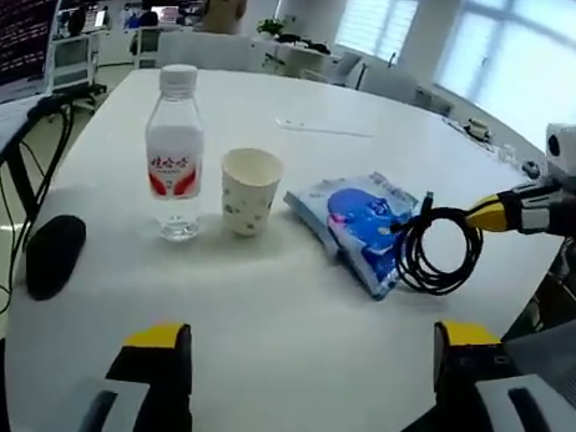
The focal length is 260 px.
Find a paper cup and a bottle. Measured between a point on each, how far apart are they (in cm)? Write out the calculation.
Paper cup: at (251, 170), depth ≈ 26.4 cm
Bottle: at (173, 132), depth ≈ 18.3 cm
Gap in the image plane ≈ 5.1 cm
Depth gap = 26.4 - 18.3 = 8.1 cm
Total distance = sqrt(gap in the image plane^2 + depth gap^2) = sqrt(5.1^2 + 8.1^2) = 9.6 cm
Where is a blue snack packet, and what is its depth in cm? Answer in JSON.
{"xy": [350, 212], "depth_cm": 34.7}
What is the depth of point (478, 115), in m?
2.267
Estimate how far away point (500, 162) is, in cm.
117.2
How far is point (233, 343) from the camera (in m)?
0.191
